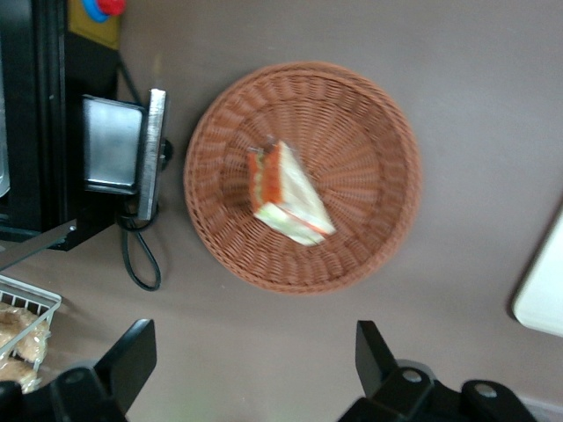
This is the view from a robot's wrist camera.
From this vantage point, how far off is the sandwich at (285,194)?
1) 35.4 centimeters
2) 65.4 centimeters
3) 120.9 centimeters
1
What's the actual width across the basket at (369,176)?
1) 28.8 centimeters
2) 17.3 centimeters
1
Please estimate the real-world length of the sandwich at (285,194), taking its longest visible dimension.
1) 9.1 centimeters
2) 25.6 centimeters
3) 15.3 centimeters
3
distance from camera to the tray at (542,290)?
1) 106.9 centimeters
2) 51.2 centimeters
2
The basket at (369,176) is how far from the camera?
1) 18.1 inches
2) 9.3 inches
1
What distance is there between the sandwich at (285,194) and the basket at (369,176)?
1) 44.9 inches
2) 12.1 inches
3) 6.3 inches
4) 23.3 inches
3
